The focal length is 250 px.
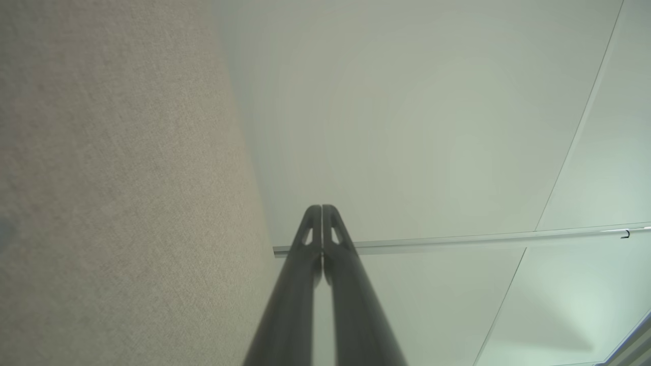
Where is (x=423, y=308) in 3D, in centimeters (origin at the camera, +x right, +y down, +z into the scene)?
(44.9, 52.0, 113.1)

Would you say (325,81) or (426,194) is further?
(426,194)

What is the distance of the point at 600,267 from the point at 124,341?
145.5cm

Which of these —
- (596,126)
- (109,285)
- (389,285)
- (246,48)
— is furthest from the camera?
(389,285)

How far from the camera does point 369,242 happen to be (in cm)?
92.2

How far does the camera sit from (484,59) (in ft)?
1.966

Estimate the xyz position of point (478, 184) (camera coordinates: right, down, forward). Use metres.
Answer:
(0.496, -0.037, 0.800)

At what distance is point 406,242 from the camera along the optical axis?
0.929 m

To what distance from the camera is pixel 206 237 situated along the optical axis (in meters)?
0.250

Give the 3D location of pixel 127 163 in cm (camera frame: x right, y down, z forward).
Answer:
(-13.2, -2.1, 16.3)

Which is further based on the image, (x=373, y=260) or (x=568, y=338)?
(x=568, y=338)

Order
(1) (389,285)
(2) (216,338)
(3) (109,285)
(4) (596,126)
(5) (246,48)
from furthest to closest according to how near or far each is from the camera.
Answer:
(1) (389,285) → (4) (596,126) → (5) (246,48) → (2) (216,338) → (3) (109,285)

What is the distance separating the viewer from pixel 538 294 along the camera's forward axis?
3.544ft

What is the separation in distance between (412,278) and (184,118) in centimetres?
102.6

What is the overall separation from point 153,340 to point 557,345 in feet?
5.636

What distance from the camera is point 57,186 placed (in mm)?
118

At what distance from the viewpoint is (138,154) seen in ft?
0.564

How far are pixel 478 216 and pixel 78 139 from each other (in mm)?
1005

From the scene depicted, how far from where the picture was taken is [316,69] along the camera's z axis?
0.606 m

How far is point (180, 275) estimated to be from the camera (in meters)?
0.206

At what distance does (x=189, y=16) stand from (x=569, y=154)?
39.63 inches

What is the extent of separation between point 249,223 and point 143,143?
221 mm

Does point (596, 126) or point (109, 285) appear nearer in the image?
point (109, 285)
